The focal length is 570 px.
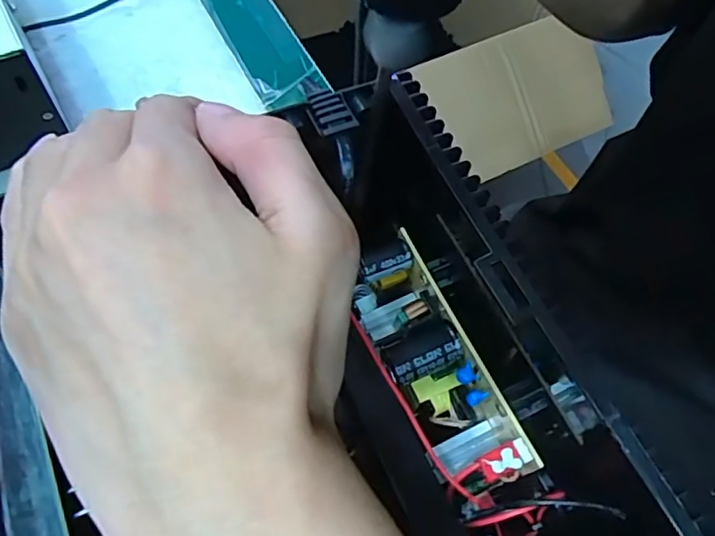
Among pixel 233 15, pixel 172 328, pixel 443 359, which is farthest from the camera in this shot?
pixel 233 15

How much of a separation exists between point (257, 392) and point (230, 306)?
0.064ft

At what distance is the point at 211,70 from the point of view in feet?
1.248

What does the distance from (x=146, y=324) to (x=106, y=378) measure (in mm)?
14

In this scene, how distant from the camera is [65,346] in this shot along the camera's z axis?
4.94 inches

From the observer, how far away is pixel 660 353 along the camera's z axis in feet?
1.014

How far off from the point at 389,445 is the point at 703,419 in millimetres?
185

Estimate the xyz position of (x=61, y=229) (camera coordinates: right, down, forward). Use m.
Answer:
(-0.065, -0.008, 0.125)

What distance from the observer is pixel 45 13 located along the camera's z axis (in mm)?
385

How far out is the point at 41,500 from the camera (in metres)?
0.151

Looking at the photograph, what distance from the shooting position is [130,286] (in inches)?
4.83

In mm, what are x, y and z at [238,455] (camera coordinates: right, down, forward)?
(-24, 38, 116)

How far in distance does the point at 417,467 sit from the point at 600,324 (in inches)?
7.56

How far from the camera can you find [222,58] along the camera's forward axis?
1.261 ft

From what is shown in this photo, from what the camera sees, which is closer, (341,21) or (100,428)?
(100,428)

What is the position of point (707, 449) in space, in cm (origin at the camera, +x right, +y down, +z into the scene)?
(17.6, 9.1, 28.8)

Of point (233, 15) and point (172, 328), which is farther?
point (233, 15)

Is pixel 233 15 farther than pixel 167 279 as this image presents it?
Yes

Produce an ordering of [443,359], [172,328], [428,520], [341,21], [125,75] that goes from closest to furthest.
[172,328] < [428,520] < [443,359] < [125,75] < [341,21]

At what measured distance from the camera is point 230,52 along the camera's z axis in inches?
15.25

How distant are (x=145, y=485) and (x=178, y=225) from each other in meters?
0.054

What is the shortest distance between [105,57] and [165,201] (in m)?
0.304

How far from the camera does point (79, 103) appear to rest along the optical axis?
1.170 feet
